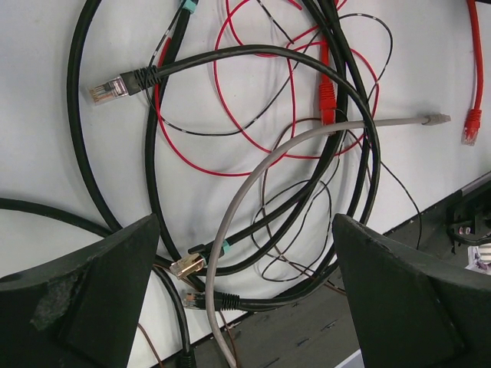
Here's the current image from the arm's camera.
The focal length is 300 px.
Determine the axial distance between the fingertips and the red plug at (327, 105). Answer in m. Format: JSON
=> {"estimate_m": 0.132}
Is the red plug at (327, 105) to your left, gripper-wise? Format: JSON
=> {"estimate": false}
